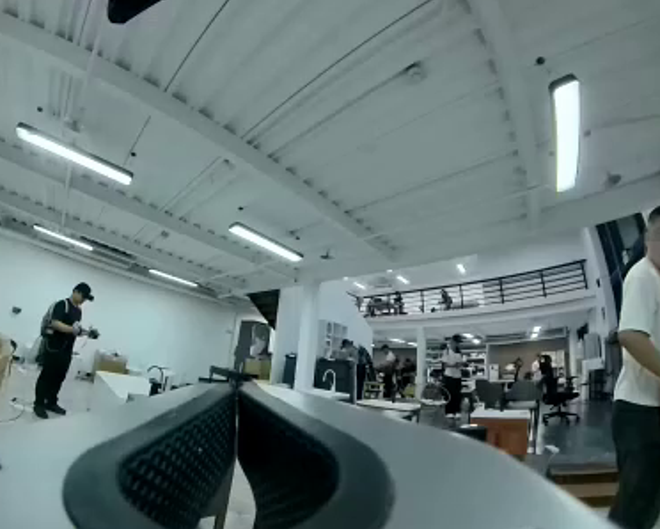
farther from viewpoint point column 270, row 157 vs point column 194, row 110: point column 270, row 157
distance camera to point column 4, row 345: 1.8 meters
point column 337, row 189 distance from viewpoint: 2.8 meters
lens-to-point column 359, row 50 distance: 1.4 meters
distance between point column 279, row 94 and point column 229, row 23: 0.6 meters
